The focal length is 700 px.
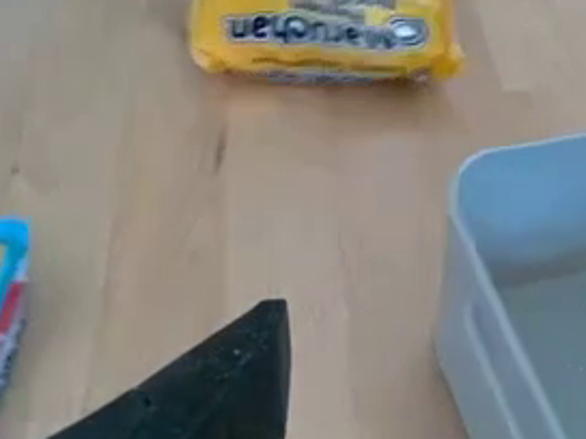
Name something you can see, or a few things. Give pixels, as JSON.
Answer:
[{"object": "clear bin", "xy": [548, 332]}]

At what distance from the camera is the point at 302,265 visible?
0.289 metres

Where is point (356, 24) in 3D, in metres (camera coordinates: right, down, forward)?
(0.031, -0.093, 0.335)

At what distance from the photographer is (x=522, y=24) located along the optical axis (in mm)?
394

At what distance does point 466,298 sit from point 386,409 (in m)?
0.061

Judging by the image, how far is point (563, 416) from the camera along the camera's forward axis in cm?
24.4

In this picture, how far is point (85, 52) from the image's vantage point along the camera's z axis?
14.68 inches

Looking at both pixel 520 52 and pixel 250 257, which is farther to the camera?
pixel 520 52

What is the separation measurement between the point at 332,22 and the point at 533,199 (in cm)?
14.5

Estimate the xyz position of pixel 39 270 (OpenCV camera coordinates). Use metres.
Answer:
(-0.099, 0.020, 0.288)

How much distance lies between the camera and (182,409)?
7.2cm

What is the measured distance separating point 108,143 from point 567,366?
0.730 ft

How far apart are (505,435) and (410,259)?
4.08 inches

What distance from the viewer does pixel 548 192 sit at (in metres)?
0.239

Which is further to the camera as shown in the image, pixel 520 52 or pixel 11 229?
pixel 520 52

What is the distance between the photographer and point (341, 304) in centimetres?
27.7

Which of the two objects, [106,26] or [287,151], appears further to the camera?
[106,26]

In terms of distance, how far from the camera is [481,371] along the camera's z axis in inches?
8.28
